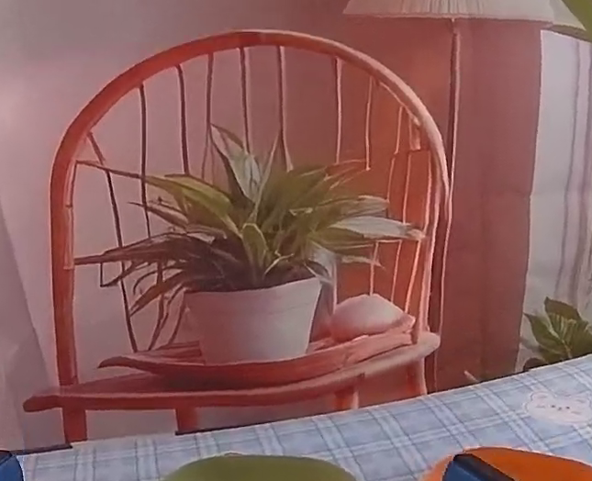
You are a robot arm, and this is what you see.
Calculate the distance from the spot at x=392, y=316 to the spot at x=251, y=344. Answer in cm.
About 16.4 centimetres apart.
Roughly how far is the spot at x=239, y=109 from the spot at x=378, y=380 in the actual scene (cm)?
Straight line: 35.3 centimetres.
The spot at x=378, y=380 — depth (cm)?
It's roughly 78.6 centimetres from the lens.
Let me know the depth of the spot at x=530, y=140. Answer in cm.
Depth: 74.0 centimetres.
